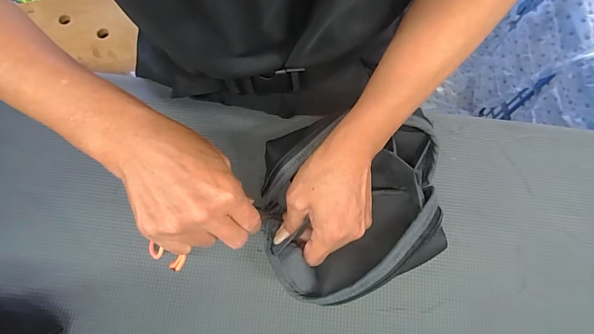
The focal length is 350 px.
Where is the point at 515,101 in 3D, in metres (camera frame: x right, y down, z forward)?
(0.713, -0.215, 1.145)

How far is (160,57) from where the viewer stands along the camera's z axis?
393mm

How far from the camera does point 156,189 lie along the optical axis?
228 millimetres

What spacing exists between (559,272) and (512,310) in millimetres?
61

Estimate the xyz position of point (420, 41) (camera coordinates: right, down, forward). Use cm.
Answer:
(8.8, -8.9, 25.0)

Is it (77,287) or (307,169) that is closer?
(307,169)

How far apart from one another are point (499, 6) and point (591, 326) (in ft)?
1.010

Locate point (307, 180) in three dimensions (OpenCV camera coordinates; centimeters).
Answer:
(0.8, 1.1, 27.6)

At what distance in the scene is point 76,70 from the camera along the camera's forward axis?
0.760 feet

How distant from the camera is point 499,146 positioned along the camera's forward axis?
0.385m

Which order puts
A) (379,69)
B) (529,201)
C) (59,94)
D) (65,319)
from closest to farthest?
(59,94) < (379,69) < (65,319) < (529,201)

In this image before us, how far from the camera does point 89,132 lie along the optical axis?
0.226 metres

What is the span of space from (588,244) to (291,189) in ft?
1.032

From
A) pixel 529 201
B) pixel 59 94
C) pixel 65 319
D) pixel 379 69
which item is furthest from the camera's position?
pixel 529 201

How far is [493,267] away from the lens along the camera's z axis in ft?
1.146

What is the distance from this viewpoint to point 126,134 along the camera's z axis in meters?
0.228

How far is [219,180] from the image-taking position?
23.4 centimetres

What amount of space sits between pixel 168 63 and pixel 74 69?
162 millimetres

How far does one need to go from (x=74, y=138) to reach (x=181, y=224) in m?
0.090

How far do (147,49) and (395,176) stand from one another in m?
0.313

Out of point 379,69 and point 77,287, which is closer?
point 379,69

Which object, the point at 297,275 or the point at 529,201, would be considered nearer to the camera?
the point at 297,275

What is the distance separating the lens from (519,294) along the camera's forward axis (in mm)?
336
